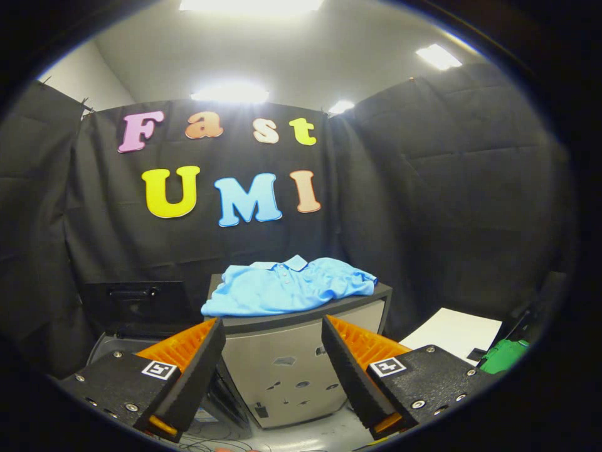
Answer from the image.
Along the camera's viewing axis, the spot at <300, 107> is 1376 millimeters out.
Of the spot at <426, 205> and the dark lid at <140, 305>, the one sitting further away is the spot at <426, 205>.
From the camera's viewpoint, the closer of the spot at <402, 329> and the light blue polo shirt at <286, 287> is the light blue polo shirt at <286, 287>.
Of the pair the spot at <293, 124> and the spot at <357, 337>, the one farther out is the spot at <293, 124>.
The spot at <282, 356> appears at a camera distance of 338 millimeters.
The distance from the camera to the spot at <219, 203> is 1070 millimeters.
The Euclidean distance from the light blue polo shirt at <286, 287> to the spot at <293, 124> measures 1346 millimeters.
